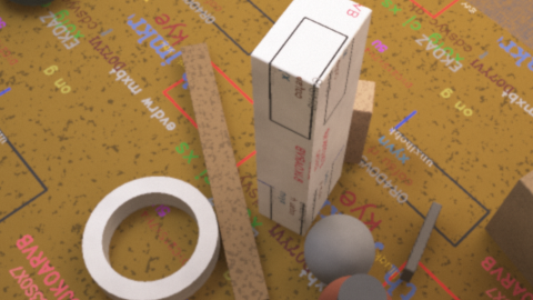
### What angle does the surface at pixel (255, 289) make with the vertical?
90 deg.

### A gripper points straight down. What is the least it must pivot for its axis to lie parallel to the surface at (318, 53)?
90 deg.

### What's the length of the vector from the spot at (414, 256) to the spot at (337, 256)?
7.1 centimeters.

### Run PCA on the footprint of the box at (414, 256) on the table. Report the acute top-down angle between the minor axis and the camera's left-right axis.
29 deg.

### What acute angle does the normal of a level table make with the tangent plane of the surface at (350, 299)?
90 deg.

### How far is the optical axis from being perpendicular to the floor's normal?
60 deg.

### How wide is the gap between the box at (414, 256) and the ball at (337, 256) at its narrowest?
2.5 centimeters.

